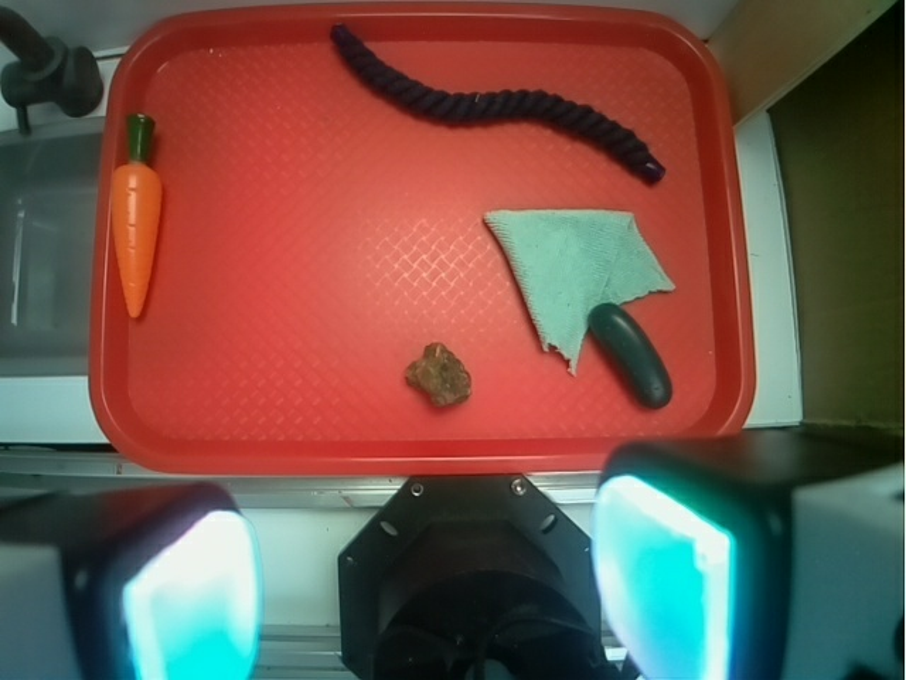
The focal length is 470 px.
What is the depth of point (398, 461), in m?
0.28
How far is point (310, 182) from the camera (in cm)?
30.0
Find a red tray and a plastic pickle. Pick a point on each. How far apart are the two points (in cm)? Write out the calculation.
Red tray: pixel (282, 446), depth ≈ 28.4 cm
Plastic pickle: pixel (633, 354), depth ≈ 27.5 cm
Offset across the image ≈ 21.9 cm
Depth offset = 28.4 - 27.5 = 0.9 cm
Total distance = √(offset across the image² + depth offset²) = √(21.9² + 0.9²) = 21.9 cm
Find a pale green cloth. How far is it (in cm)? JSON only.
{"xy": [575, 269], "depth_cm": 28.8}
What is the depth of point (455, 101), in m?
0.30
